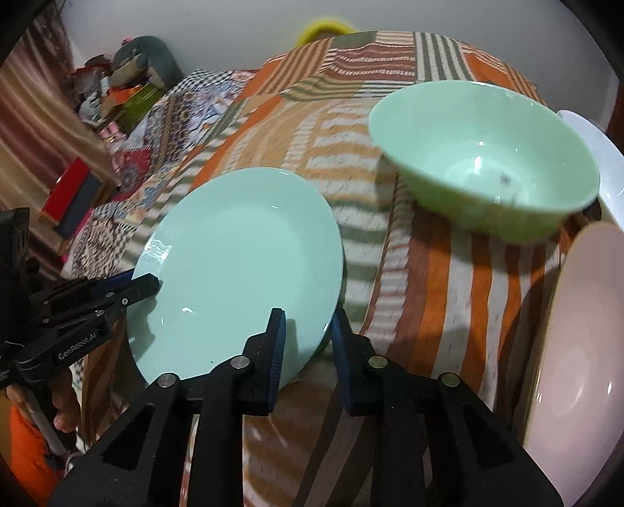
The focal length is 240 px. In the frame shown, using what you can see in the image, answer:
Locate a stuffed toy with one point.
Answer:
(144, 66)

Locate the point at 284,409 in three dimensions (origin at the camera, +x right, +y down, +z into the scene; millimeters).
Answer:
(-11, 79, 109)

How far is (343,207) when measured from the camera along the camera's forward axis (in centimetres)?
15.8

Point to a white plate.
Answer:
[601, 156]

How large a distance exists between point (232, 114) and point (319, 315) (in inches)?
17.59

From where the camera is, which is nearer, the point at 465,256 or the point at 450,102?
the point at 465,256

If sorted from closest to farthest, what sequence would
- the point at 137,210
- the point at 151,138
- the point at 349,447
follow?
the point at 349,447 < the point at 137,210 < the point at 151,138

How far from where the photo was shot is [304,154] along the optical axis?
19.1cm

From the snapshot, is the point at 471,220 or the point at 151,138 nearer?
the point at 471,220

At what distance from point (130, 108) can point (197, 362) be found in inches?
55.80

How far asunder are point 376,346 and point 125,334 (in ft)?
0.714

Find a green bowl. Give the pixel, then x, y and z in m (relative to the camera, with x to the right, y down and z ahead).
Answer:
[484,156], at (0.126, -0.072, 0.124)

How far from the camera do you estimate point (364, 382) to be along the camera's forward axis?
7.0cm

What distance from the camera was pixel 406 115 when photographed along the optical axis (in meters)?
0.127

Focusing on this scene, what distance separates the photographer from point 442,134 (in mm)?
131

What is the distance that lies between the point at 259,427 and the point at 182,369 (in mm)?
64

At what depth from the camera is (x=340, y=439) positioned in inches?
3.50

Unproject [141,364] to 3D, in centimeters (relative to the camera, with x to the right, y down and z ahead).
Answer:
(-12.2, 7.8, 13.7)

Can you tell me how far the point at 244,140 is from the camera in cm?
22.9

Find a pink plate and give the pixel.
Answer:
(577,371)

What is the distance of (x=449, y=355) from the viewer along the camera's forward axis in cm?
8.2
